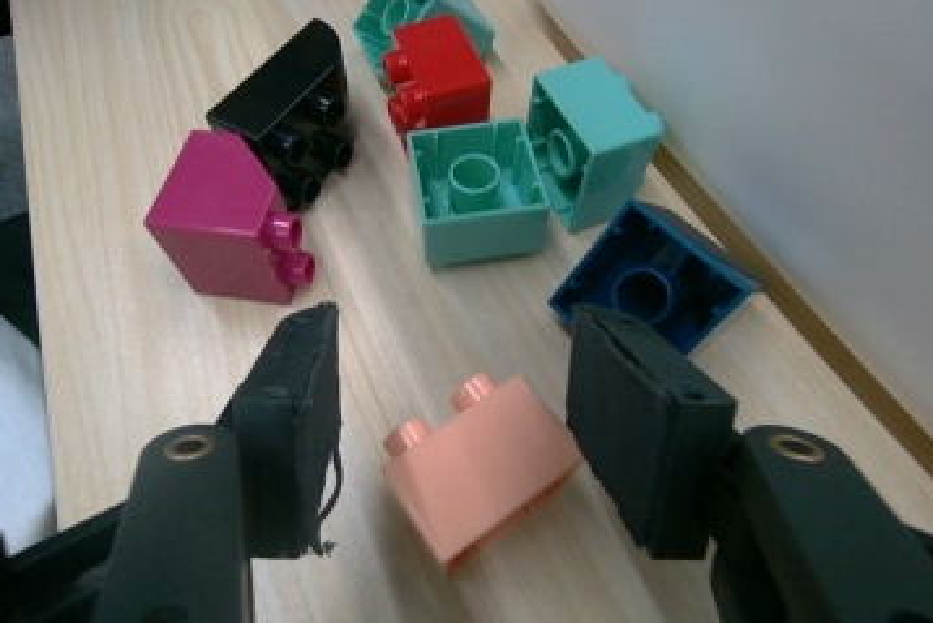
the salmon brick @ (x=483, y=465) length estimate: 3 cm.
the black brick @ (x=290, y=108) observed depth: 15 cm.
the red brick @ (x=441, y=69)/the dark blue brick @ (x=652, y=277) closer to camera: The dark blue brick.
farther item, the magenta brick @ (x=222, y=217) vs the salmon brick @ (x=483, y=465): The magenta brick.
